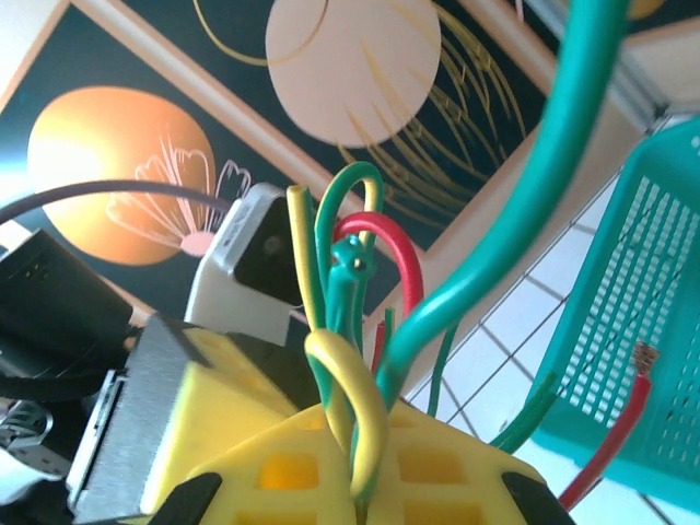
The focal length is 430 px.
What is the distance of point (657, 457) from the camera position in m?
0.359

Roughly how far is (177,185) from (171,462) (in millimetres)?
610

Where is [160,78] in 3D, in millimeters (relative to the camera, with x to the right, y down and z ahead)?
(-264, -263, 597)

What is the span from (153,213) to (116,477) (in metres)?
0.612

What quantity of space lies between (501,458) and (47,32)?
2.418 feet

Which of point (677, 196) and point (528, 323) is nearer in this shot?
point (677, 196)

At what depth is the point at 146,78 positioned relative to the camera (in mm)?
595

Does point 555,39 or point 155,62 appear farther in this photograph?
point 555,39

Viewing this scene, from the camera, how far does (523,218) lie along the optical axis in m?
0.045

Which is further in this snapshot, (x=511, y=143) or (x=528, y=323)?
(x=511, y=143)

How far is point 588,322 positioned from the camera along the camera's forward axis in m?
0.391

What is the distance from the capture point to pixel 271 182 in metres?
0.659

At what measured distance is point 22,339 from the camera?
183mm

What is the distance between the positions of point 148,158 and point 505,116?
544mm

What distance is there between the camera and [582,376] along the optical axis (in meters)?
0.379

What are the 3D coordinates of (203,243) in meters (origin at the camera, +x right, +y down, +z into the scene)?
(-0.228, -0.037, 0.676)

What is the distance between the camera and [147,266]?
677 mm

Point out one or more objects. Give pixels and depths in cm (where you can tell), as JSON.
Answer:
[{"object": "cables", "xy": [349, 328]}, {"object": "teal basket", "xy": [645, 328], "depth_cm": 40.6}]
